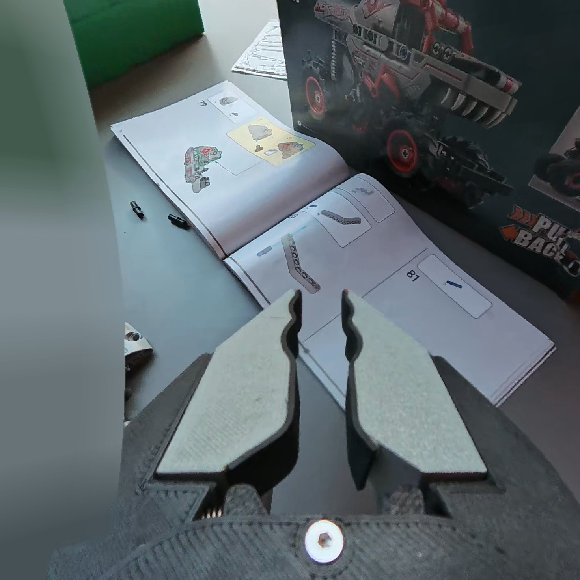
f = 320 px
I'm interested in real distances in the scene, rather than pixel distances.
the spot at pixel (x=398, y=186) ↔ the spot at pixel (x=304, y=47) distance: 11.3 centimeters
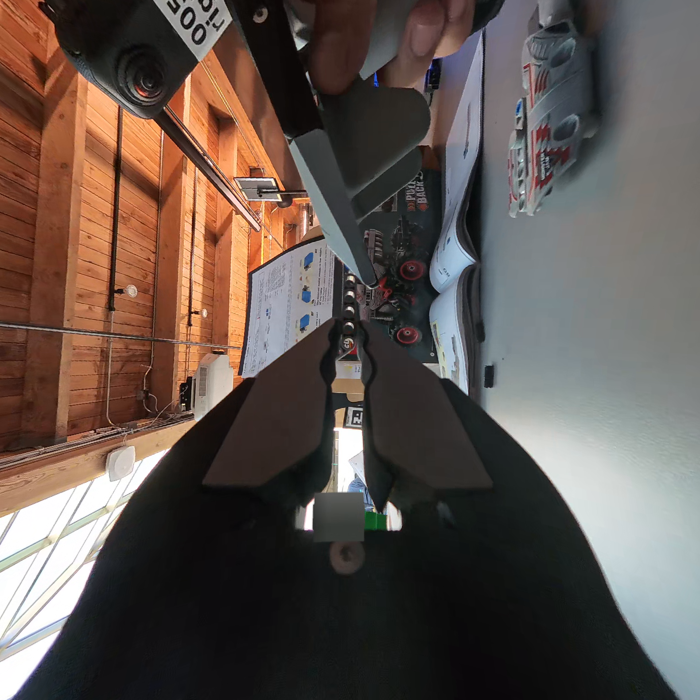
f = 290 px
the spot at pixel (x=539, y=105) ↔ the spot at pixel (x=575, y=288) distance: 8.0 centimeters
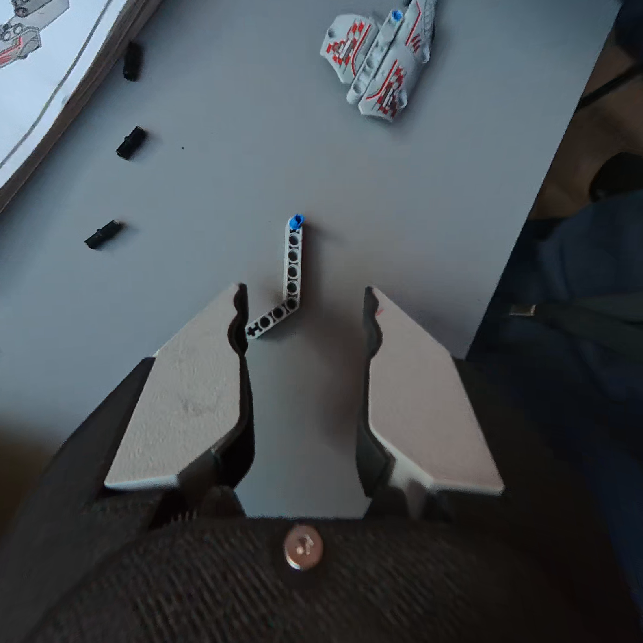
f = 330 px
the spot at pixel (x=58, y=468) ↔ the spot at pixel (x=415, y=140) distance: 21.7 centimeters
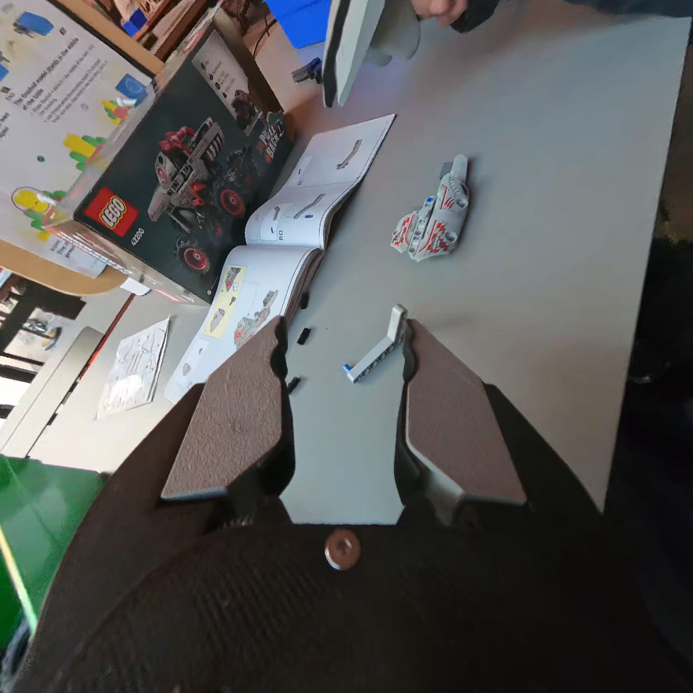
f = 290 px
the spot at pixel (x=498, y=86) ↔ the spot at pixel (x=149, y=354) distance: 47.6 centimeters
